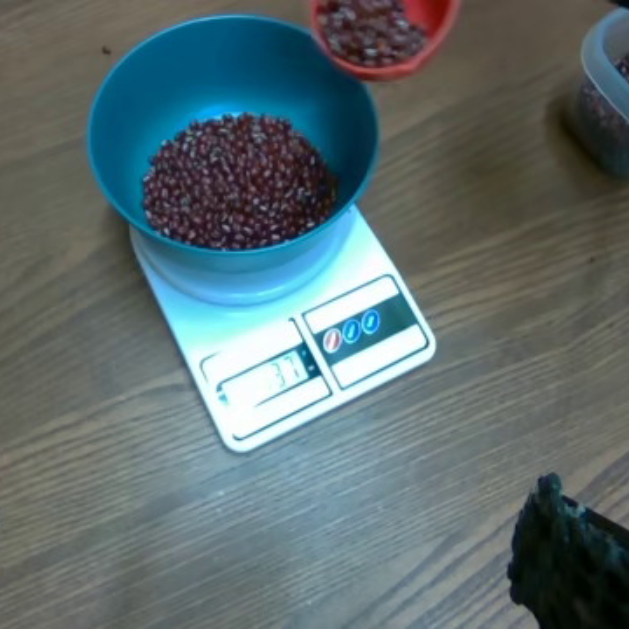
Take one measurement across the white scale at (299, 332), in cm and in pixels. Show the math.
Actual size ≈ 15.1 cm
Opposite edges: (179, 345), (383, 250)
Size in pixels = √((383 − 179)² + (345 − 250)²) = 225 px
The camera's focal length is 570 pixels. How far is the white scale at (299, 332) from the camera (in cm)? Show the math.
Distance = focal length × actual size / size in pixels = 570 × 15.1 / 225 = 38.3 cm
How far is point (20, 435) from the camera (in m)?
0.36
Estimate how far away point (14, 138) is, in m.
0.45
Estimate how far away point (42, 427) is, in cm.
36.5
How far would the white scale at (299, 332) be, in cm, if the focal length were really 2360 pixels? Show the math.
Distance = focal length × actual size / size in pixels = 2360 × 15.1 / 225 = 158.4 cm
